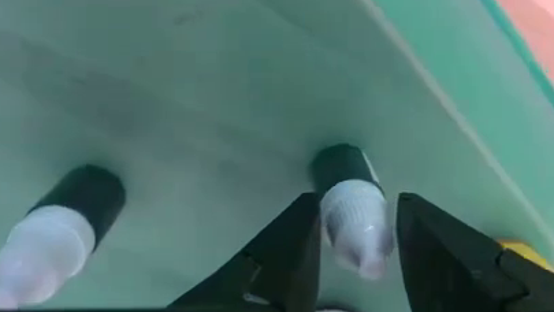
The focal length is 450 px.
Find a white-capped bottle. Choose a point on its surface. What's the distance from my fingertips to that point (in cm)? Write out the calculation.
Where the fingertips would meet: pixel (368, 218), depth ≈ 10.9 cm
White-capped bottle: pixel (55, 238), depth ≈ 10.3 cm
Forward = object depth - fingertip depth = 10.3 - 10.9 = -0.6 cm
Right of the fingertips ≈ -7.3 cm
Down from the fingertips ≈ 0.4 cm
Total distance = √(forward² + right² + down²) = √((-0.6)² + (-7.3)² + 0.4²) = 7.3 cm
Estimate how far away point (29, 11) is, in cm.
11.6
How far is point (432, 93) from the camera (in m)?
0.134
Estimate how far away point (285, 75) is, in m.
0.128
